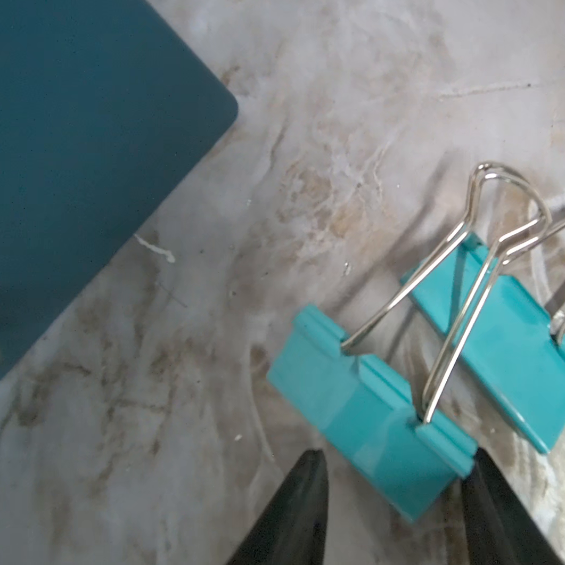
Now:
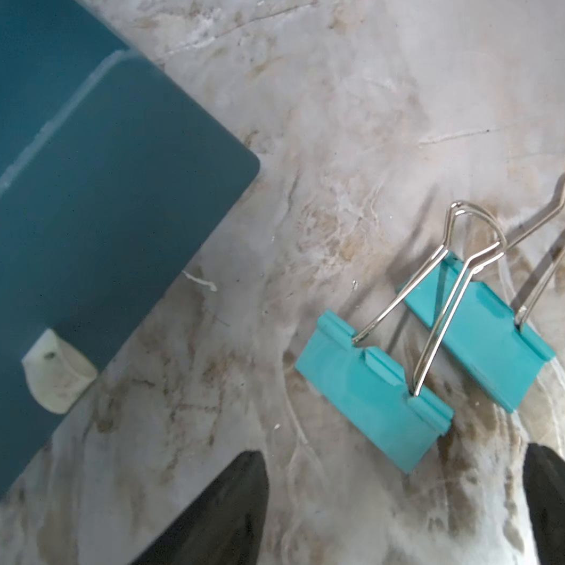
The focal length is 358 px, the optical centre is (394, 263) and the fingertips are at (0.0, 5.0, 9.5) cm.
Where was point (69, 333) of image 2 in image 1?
out of view
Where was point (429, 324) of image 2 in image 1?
[442, 328]
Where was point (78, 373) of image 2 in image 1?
out of view
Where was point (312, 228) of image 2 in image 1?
[299, 193]
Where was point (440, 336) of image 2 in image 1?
[458, 347]
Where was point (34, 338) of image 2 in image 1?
out of view
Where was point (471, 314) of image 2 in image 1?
[494, 318]
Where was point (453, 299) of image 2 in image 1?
[476, 298]
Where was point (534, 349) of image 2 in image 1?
out of view
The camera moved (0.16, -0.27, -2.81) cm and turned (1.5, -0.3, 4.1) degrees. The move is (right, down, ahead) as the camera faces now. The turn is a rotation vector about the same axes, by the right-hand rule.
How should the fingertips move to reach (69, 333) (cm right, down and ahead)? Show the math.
Same point in image 1: out of view, so can't triangulate
Depth: about 11.8 cm
Right of the camera: about -10.7 cm
Down from the camera: about 2.1 cm
Offset = (right, down, depth) - fingertips = (-10.7, 2.1, 11.8) - (0.0, 5.0, 9.5) = (-10.7, -2.9, 2.3) cm
Between the fingers? no
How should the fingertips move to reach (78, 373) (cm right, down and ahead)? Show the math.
Same point in image 1: out of view, so can't triangulate
Depth: about 11.3 cm
Right of the camera: about -10.0 cm
Down from the camera: about 3.2 cm
Offset = (right, down, depth) - fingertips = (-10.0, 3.2, 11.3) - (0.0, 5.0, 9.5) = (-10.0, -1.8, 1.8) cm
Between the fingers? no
